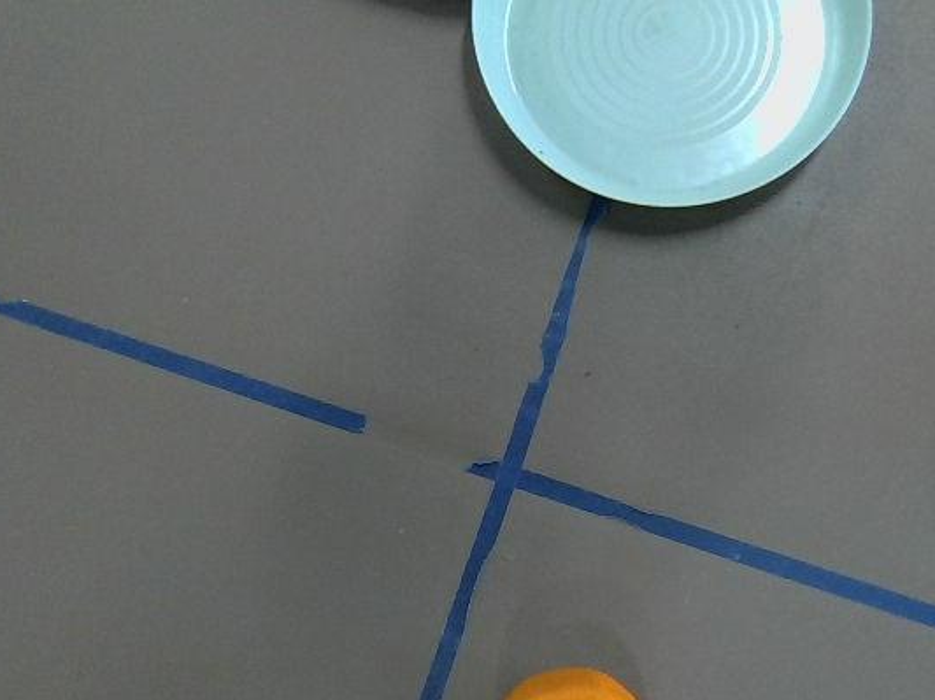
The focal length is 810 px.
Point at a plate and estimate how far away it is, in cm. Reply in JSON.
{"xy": [669, 104], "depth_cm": 38.2}
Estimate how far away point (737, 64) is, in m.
0.383
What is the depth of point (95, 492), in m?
0.385
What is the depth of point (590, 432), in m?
0.379
